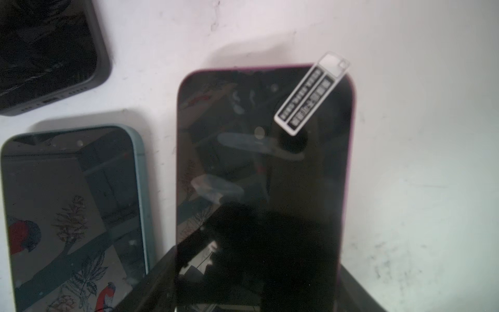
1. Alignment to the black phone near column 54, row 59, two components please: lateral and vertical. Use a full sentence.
Lining the jaws up with the black phone near column 54, row 59 requires a translation of 0.10 metres to the left and 0.09 metres up.
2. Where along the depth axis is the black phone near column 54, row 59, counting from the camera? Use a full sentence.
From the look of it, the black phone near column 54, row 59 is 0.09 metres from the camera.
